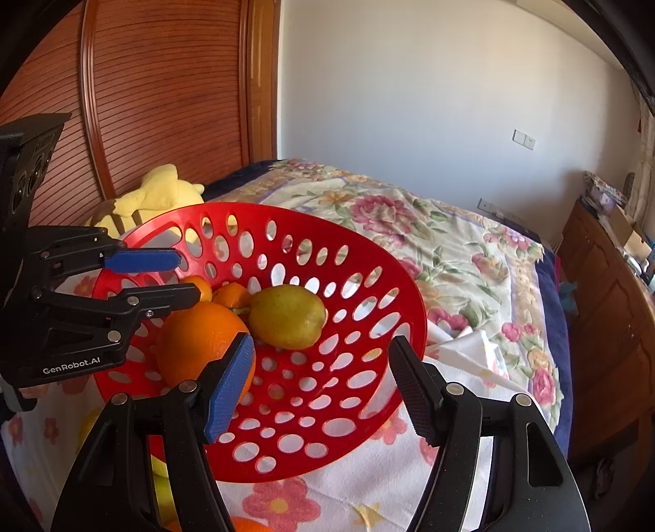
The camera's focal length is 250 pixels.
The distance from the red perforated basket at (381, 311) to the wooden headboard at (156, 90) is 0.96 m.
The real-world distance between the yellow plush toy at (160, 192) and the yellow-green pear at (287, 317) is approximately 0.58 m.
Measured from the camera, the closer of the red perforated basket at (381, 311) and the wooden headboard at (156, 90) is the red perforated basket.
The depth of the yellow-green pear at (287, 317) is 0.20 m.
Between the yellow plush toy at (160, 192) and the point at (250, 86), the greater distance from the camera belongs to the point at (250, 86).
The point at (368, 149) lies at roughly 1.79 m from the camera.
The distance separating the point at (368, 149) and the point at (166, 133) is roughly 1.51 m.
